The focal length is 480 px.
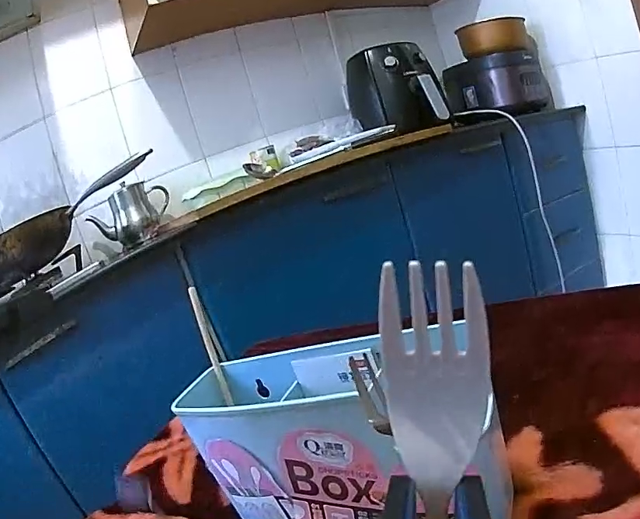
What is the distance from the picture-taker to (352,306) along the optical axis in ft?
3.167

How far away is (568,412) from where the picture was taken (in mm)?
287

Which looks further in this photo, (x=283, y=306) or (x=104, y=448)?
(x=283, y=306)

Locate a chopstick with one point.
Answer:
(210, 342)

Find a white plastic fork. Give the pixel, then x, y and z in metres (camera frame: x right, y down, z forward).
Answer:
(435, 390), at (0.032, 0.036, 0.126)

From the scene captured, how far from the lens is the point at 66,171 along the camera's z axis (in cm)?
114.6

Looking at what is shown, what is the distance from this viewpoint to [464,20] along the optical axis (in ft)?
5.148

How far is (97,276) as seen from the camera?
0.715m

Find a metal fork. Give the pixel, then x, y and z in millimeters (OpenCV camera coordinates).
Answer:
(367,396), at (19, 57, 192)

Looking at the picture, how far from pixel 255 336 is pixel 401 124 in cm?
70.2

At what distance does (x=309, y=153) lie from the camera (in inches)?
43.96

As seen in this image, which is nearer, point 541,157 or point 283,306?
point 283,306

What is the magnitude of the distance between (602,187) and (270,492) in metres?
1.489

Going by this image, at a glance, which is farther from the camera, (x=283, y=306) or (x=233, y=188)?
(x=233, y=188)

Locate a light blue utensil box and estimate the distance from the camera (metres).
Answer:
(304, 451), 0.239 metres

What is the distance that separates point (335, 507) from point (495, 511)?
3.62 inches

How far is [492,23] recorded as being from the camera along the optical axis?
126.9cm

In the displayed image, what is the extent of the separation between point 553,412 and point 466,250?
85.4cm

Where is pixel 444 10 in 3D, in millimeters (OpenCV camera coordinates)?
(408, -989, 1627)

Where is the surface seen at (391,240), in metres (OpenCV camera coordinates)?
(0.149, -0.040, 1.009)

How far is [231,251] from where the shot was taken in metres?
0.843
